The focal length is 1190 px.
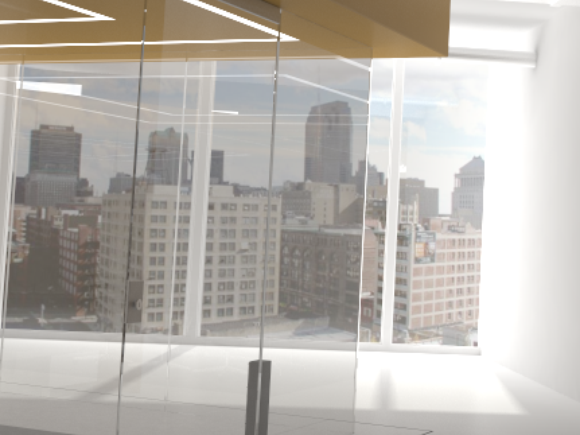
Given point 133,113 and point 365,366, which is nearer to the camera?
point 133,113

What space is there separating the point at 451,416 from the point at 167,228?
16.0 feet

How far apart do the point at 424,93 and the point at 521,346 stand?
4.38 metres

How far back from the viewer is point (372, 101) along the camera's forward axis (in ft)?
58.2

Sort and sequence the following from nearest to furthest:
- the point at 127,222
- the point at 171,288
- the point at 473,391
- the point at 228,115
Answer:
the point at 127,222
the point at 171,288
the point at 228,115
the point at 473,391

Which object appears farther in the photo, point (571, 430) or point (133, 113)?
point (571, 430)

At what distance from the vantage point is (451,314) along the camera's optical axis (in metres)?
17.8

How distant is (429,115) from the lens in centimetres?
1778

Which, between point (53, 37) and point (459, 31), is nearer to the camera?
point (53, 37)

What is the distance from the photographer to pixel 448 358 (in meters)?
17.0

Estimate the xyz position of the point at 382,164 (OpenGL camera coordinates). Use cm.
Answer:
(139, 78, -1774)

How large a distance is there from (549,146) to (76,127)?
8.93m

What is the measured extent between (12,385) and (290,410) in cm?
321

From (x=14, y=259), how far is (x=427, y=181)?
1209 cm

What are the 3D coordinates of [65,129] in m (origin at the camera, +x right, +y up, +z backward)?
(-1.21, 0.48, -6.53)

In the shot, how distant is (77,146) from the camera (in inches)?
261

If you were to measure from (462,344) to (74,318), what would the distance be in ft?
38.6

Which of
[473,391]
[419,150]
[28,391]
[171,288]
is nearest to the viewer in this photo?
[28,391]

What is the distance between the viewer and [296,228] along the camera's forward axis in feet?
29.7

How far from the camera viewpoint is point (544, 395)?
43.7 feet

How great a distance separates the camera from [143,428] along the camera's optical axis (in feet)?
24.1

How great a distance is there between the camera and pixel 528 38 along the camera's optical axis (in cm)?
1567

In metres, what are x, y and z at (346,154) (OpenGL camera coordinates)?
(0.47, 0.52, -9.83)
